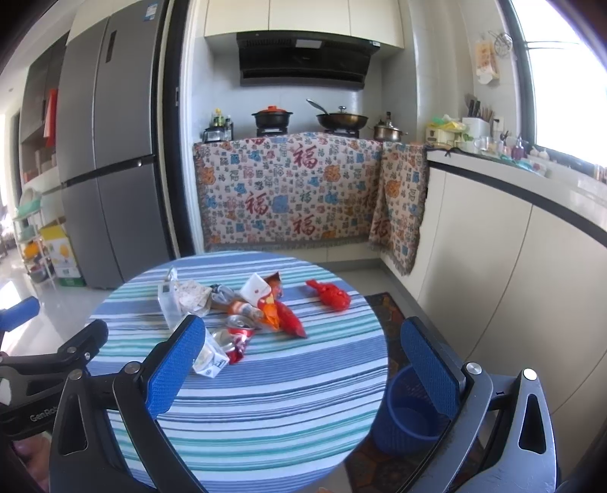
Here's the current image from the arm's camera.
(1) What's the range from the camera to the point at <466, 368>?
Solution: 6.2 cm
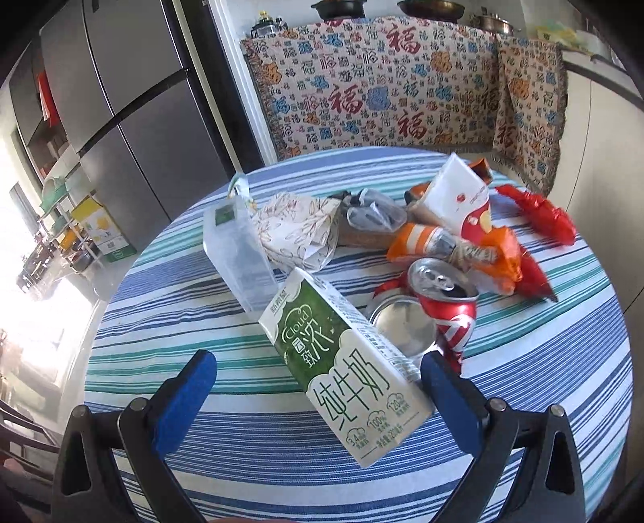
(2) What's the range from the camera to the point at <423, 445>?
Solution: 12.0 cm
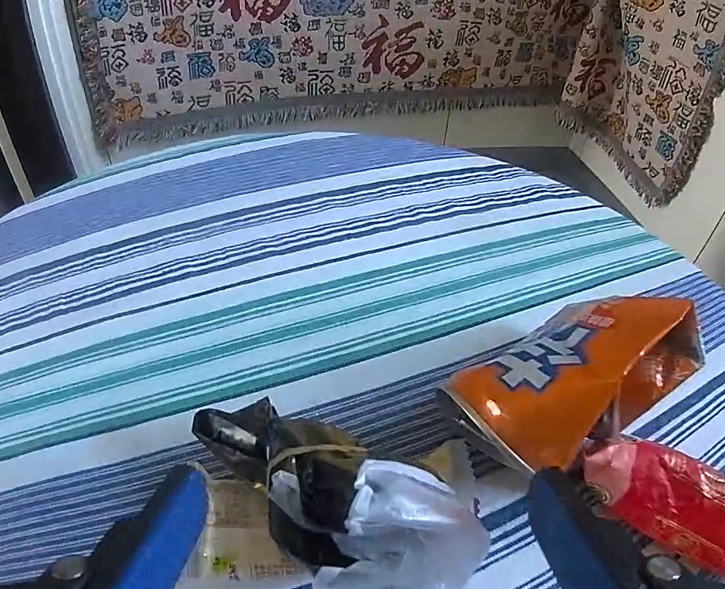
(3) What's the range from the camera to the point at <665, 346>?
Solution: 13.5 cm
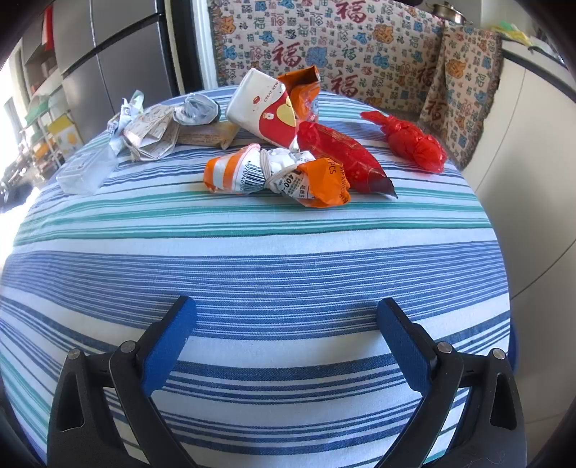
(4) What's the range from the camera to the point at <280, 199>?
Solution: 16.7 cm
